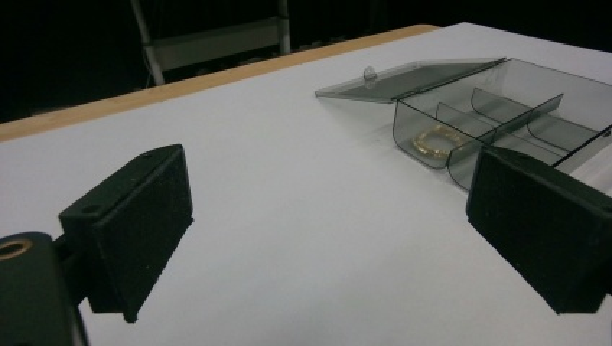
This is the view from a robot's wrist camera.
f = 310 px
<question>How far does the point at (396, 81) lie from the point of view of this shot, in millimeters? Answer in JSON.</question>
<answer>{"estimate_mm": 401}</answer>
<question>How far does the point at (316, 304) lie from the point of view of this shot, in millimeters? Answer in JSON.</question>
<answer>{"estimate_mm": 175}</answer>
<question>How far does the point at (251, 15) lie from the point of view of this shot, in millimeters? Answer in JSON.</question>
<answer>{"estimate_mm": 1923}</answer>
<question>How far does the point at (373, 289) lie from the point of view of this shot, in millimeters? Answer in JSON.</question>
<answer>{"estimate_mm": 182}</answer>
<question>How far does the point at (163, 173) lie from the point of view of this shot, in millimeters? Answer in JSON.</question>
<answer>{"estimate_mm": 78}</answer>
<question>How far does the point at (223, 205) lie from the point of view of this shot, in millimeters? Answer in JSON.</question>
<answer>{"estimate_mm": 240}</answer>
<question>Using depth, how far is the point at (316, 304) from the point at (163, 173), in millimeters? Answer in JSON.</question>
<answer>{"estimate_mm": 129}</answer>
